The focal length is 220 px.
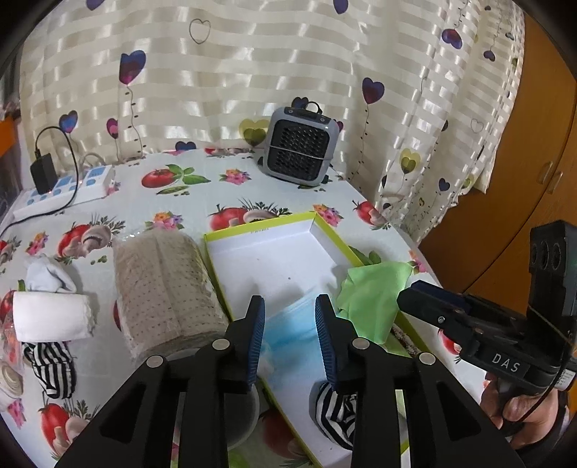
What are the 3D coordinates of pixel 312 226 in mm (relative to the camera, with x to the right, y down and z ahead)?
(34, -25, 302)

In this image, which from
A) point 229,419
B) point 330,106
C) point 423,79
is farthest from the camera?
point 330,106

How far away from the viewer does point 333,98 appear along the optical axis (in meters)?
0.430

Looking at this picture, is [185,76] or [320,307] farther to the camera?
[185,76]

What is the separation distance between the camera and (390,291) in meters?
0.180

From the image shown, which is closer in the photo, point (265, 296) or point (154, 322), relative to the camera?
point (154, 322)

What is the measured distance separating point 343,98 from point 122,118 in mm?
492

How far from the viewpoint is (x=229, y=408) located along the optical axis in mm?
101

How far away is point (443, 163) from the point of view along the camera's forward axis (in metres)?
0.622

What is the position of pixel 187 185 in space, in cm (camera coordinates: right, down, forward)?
(-16.8, -9.8, 33.5)

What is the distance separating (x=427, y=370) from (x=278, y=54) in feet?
1.625

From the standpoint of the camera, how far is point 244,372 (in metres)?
0.068

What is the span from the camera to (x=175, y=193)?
315mm

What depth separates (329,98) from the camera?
428mm

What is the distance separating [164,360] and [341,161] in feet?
1.992

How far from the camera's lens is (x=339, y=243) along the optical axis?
0.268 metres

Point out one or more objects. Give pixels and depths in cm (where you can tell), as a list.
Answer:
- white sock [47,274]
- white rolled cloth [51,317]
- green cloth [371,295]: 19.0 cm
- beige perforated roll [166,288]: 13.7 cm
- grey fan heater [299,148]: 34.8 cm
- power strip [65,191]

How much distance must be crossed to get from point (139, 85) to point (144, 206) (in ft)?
0.766
